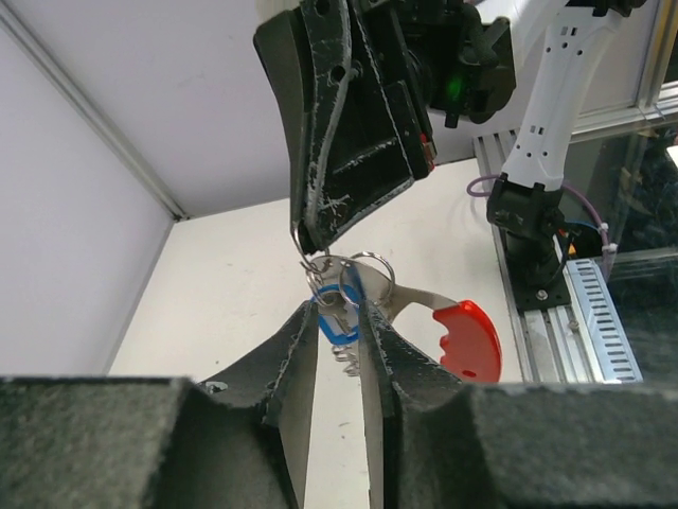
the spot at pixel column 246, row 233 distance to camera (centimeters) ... 88.0
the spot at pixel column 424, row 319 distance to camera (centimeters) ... 61.2
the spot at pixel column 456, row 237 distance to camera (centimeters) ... 68.6
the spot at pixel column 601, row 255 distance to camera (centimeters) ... 58.7
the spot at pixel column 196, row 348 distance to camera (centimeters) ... 72.7
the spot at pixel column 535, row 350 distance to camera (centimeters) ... 53.2
